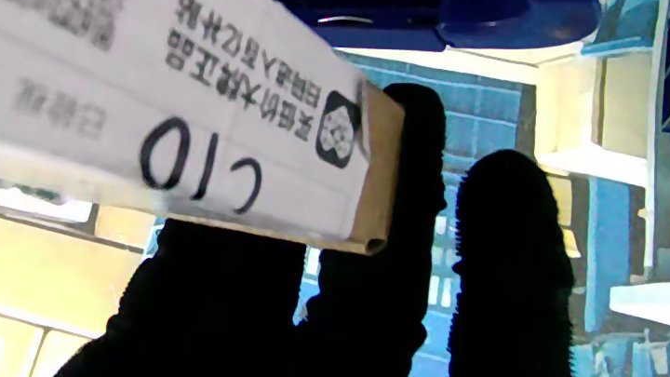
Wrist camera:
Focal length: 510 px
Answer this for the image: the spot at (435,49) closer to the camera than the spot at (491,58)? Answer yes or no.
Yes.
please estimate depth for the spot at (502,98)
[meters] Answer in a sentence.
From the lens, the spot at (502,98) is about 0.318 meters away.
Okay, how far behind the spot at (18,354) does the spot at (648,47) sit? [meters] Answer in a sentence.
Subtracting the depth of the spot at (18,354) from that of the spot at (648,47) gives 0.086 meters.
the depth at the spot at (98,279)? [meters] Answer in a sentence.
The spot at (98,279) has a depth from the camera of 0.259 meters.
